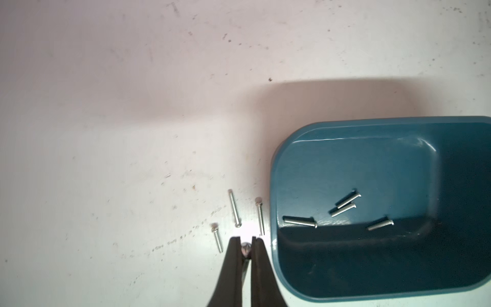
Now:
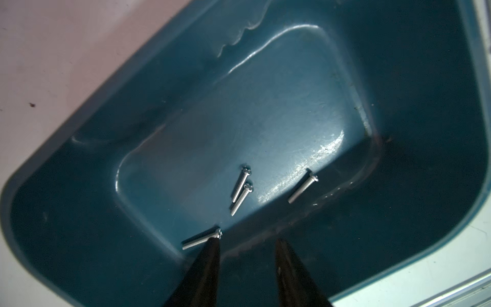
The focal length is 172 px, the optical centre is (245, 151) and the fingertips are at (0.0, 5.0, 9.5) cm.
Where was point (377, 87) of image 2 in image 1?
[446, 191]
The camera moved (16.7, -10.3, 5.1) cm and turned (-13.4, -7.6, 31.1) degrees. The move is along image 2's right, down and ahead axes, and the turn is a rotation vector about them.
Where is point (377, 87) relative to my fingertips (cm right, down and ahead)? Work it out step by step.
In image 1: (446, 191)
Lens distortion: small
With the camera's turn undone = (446, 191) rotated by (13.4, 7.6, -31.1) degrees = (501, 12)
Shift in x = 501 − 377 = 124 px
Pixels from centre = 501 − 245 = 256 px
Depth = (focal length × move right − pixels from centre × move ahead) ÷ shift = (172 × 16.7 − 256 × 5.1) ÷ 124 = (2872.4 − 1305.6) ÷ 124 = 1566.8 ÷ 124 = 12.6 cm
Right of the camera ≈ 9.7 cm
Down from the camera ≈ -4.4 cm
From the fingertips = (right, down, depth) − fingertips = (9.7, -4.4, 12.6) − (0.0, 5.0, 9.5) = (9.7, -9.4, 3.1) cm
Between the fingers? no
